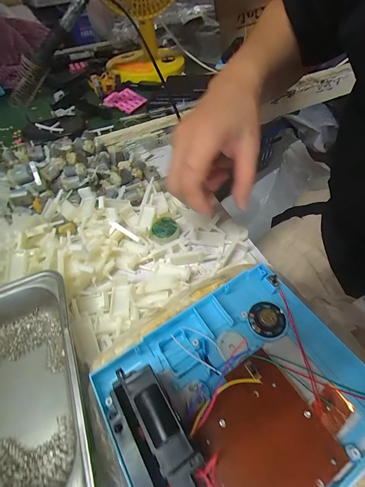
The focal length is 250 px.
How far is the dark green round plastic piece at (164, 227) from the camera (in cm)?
29.2
